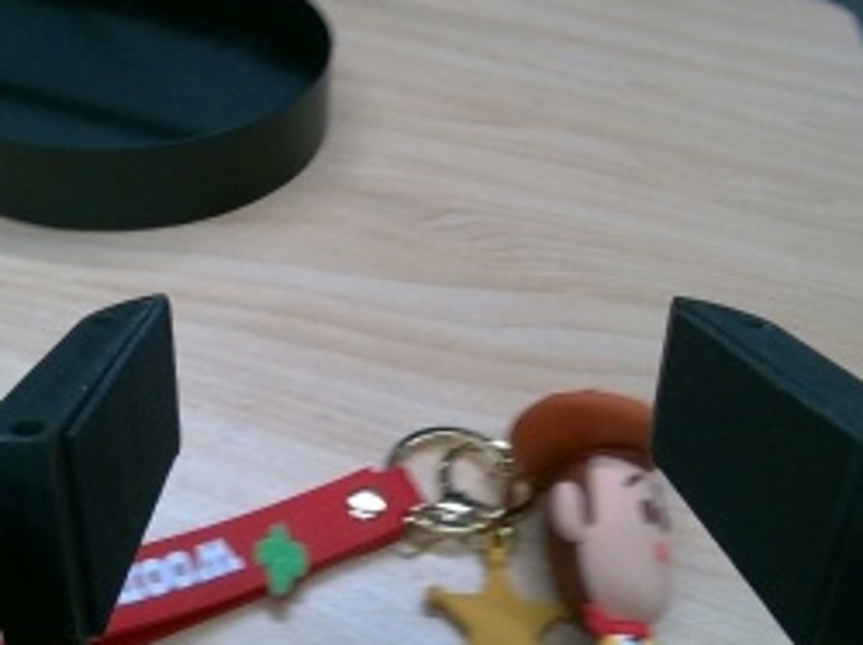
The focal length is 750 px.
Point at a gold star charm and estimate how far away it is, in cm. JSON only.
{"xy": [505, 622], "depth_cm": 15.0}
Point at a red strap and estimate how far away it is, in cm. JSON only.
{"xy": [195, 577], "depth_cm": 14.6}
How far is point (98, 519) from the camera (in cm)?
7.5
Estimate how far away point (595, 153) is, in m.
0.292
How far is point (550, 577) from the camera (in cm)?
15.9
